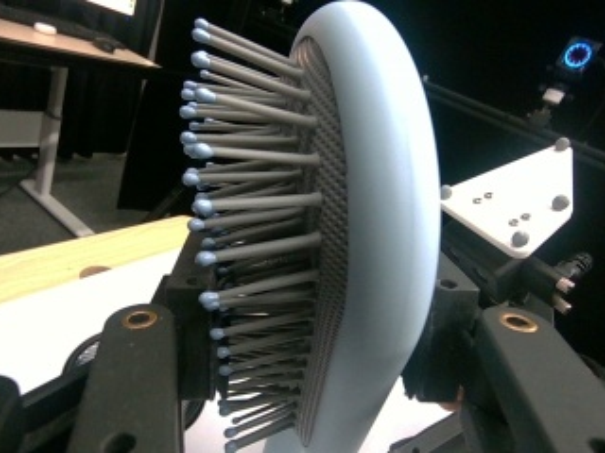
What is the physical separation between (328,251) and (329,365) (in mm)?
21

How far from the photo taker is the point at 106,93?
2.04 metres

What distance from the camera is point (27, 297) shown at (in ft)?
1.28

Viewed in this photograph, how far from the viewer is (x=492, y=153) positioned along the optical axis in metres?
1.18

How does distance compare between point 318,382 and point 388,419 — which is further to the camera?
point 388,419

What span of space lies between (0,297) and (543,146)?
1198 millimetres

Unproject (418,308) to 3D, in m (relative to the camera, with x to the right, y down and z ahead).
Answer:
(0.018, 0.013, 0.067)

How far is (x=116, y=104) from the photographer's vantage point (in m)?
2.13

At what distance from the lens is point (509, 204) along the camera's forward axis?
20.8cm

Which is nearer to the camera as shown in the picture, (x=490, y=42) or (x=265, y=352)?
(x=265, y=352)

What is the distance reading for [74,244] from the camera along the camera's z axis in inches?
20.57

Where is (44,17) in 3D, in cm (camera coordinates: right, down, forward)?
(-84.0, -68.2, 125.9)

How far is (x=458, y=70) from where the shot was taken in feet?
4.02

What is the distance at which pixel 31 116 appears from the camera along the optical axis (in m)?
1.52

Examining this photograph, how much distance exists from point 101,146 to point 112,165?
0.12 metres

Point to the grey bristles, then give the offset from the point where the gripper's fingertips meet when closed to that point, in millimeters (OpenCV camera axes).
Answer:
[263,234], offset (-7, -6, -32)

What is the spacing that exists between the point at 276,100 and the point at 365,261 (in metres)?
0.04

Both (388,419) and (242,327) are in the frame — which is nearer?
(242,327)
